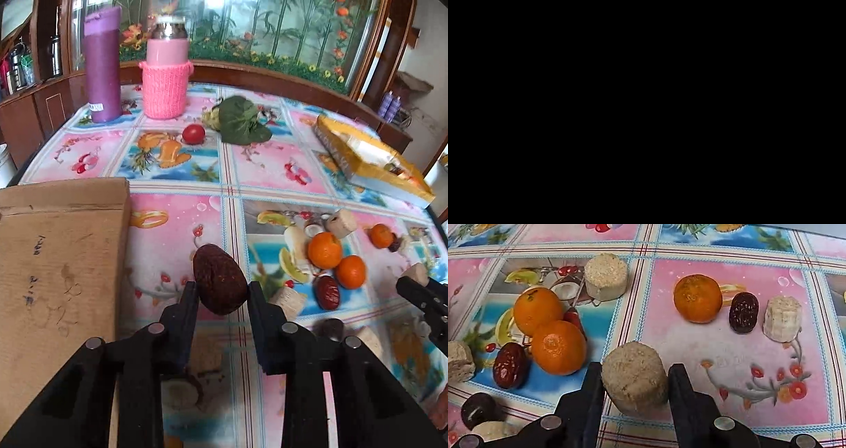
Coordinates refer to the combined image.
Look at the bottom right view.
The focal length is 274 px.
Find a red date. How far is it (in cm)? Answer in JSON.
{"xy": [511, 365], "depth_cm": 15.5}
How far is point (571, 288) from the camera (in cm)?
21.2
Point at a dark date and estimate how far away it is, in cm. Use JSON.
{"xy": [744, 313], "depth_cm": 16.4}
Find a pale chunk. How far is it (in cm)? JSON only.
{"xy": [783, 319], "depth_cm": 14.8}
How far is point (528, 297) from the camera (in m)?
0.172
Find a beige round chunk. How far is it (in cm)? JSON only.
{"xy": [636, 377], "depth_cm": 10.1}
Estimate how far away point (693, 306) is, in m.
0.164
